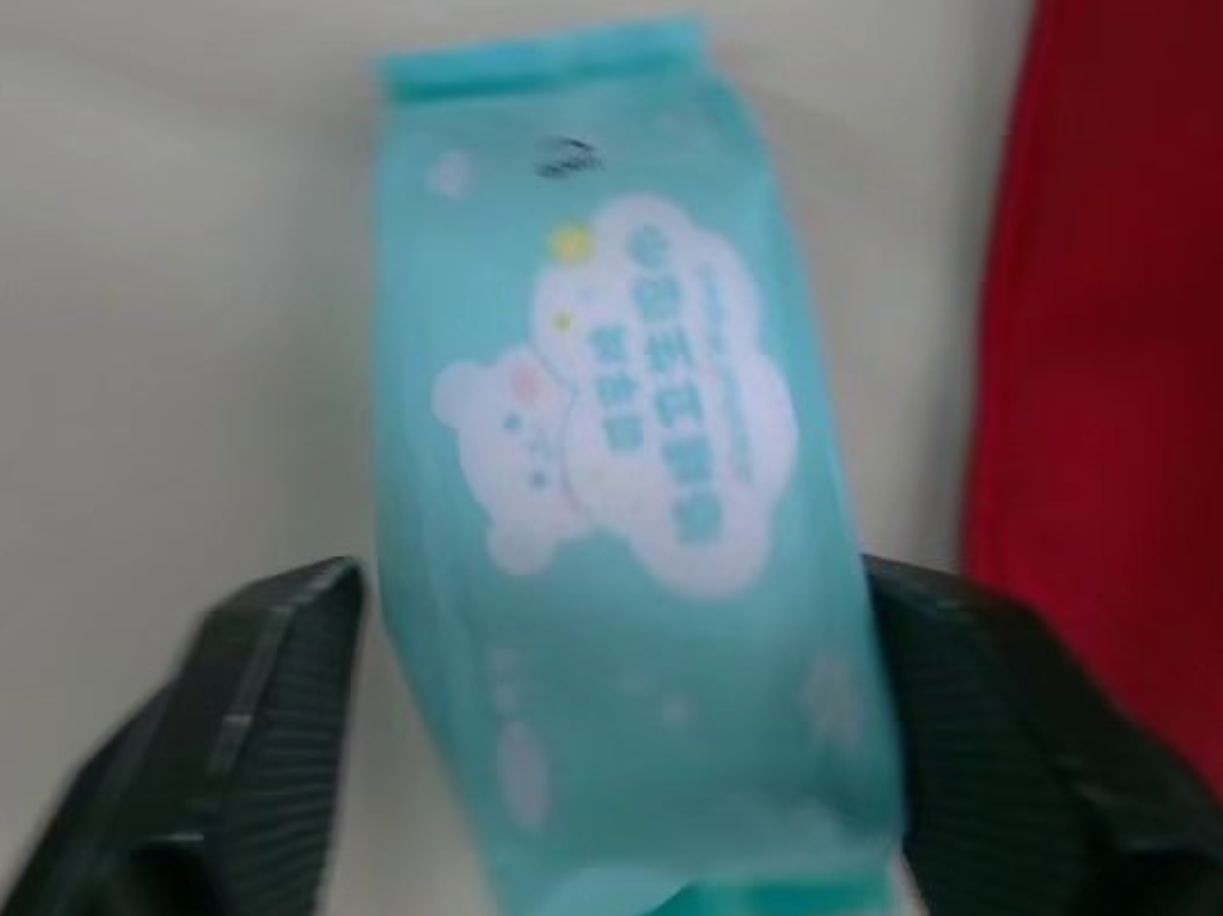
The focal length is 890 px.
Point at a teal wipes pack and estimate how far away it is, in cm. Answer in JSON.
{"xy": [635, 678], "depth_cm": 8.1}
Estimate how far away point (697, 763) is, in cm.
8.0
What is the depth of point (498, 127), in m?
0.10
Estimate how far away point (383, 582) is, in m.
0.09
